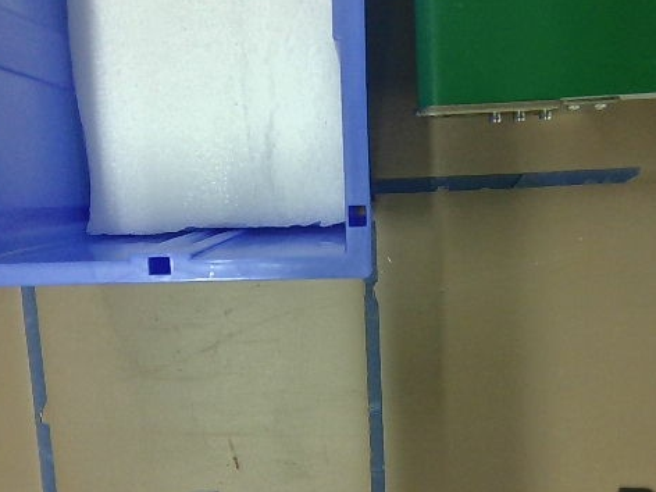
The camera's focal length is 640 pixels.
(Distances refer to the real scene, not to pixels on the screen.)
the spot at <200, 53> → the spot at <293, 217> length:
11 centimetres
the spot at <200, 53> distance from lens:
41 centimetres
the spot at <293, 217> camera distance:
41 centimetres
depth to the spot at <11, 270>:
32 centimetres
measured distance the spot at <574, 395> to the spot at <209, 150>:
30 centimetres
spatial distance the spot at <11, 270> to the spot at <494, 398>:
32 centimetres
